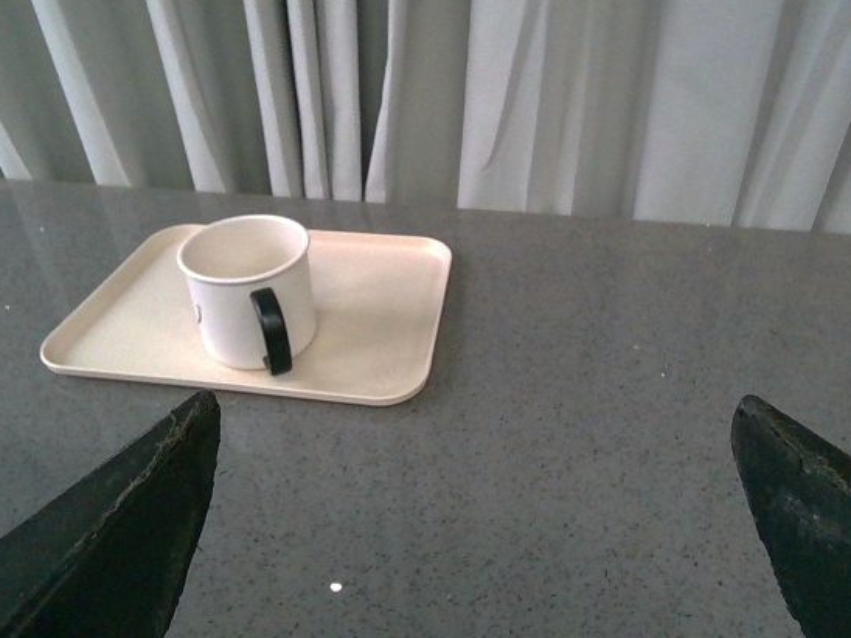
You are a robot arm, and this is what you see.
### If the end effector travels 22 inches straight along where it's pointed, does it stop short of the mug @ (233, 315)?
no

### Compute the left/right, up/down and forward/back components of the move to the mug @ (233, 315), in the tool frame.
Move the gripper 14.3 centimeters to the left, 17.3 centimeters down and 28.3 centimeters forward.

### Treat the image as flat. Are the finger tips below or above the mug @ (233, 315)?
In the image, the finger tips are below the mug @ (233, 315).

